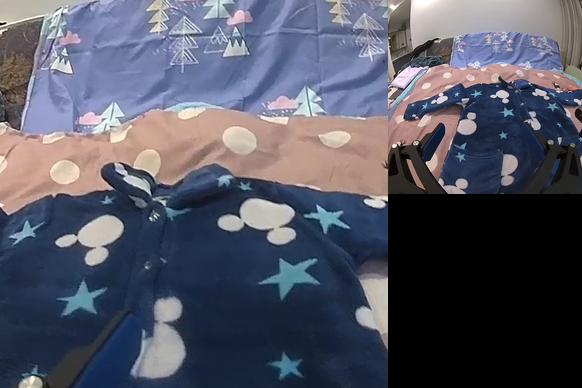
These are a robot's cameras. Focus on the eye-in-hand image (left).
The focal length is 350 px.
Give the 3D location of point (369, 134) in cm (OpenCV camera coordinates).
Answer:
(36.2, -12.9, 66.5)

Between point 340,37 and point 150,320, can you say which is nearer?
point 150,320

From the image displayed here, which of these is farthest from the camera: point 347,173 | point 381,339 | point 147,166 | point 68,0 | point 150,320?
point 68,0

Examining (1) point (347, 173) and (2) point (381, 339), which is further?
(1) point (347, 173)

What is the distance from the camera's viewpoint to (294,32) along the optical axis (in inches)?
38.86

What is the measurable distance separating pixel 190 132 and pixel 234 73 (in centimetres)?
38.9

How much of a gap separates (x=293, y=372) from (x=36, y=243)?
32.0 cm

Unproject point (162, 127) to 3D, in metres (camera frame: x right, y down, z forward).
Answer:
(-0.072, -0.145, 0.763)

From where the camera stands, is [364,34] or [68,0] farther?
[68,0]

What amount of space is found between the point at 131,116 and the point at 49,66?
1.260 feet

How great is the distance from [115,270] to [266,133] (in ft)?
1.531

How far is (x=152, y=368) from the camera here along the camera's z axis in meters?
0.238

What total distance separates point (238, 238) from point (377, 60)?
0.905m

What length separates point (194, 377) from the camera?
227 millimetres

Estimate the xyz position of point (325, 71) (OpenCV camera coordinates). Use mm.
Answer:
(384, -384, 977)

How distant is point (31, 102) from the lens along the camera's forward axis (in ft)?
3.452

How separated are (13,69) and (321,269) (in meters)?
1.270

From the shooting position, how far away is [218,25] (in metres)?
1.013

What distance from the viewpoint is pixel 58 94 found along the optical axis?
1.059m

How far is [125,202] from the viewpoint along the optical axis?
1.534 feet

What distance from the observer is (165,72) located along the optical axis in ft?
3.429

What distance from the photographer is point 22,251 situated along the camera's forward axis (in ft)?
1.226

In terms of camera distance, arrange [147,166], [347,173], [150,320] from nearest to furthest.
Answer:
1. [150,320]
2. [347,173]
3. [147,166]
